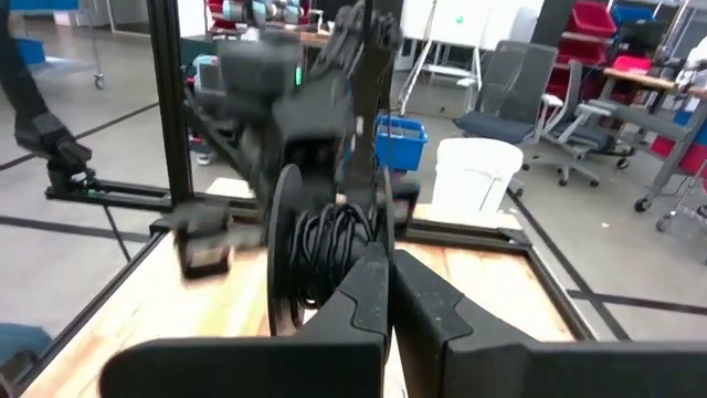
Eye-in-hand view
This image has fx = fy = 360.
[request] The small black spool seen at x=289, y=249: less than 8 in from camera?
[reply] yes
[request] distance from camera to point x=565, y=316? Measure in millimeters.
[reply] 599 mm
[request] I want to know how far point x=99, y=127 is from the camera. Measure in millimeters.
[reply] 2952 mm
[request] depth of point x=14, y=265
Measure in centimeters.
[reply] 153.2 cm
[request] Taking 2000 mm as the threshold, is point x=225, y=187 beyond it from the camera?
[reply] no
